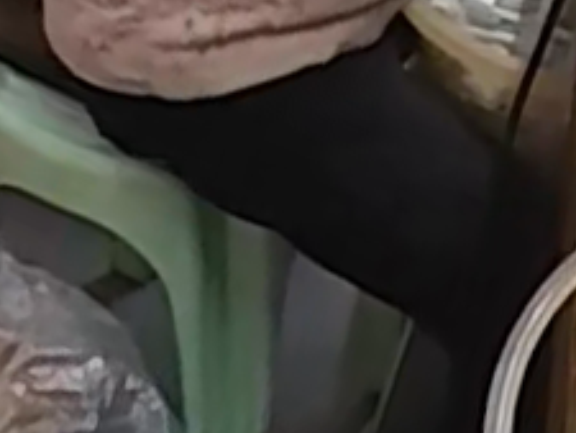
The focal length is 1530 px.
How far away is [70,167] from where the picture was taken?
1089mm

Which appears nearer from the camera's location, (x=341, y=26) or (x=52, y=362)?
(x=52, y=362)

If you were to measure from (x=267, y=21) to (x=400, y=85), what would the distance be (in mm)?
102

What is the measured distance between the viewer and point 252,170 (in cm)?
97.8

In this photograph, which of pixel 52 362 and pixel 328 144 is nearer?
pixel 52 362

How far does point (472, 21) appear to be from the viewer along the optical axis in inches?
40.57

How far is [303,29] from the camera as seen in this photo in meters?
0.957

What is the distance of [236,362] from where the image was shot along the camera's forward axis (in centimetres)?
120.3

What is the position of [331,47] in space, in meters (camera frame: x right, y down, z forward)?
(0.028, -0.108, 0.978)

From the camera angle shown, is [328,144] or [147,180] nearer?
[328,144]

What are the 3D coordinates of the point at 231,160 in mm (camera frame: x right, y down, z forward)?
(-36, -36, 983)

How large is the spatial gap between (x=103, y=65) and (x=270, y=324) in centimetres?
28.2

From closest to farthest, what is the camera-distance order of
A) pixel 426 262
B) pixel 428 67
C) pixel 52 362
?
pixel 52 362 < pixel 426 262 < pixel 428 67

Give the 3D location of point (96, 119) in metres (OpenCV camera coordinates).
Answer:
(-0.134, -0.068, 1.072)

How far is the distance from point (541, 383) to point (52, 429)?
13.17 inches

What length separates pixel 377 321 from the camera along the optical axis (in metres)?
1.401

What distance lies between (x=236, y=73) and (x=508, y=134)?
193 mm

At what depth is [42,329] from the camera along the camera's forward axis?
88.2 centimetres

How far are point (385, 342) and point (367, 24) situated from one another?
494 mm

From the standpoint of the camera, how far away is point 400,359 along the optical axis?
1.435 m

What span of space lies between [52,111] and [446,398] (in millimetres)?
482

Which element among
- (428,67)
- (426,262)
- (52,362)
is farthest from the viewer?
(428,67)

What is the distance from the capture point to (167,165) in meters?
1.039
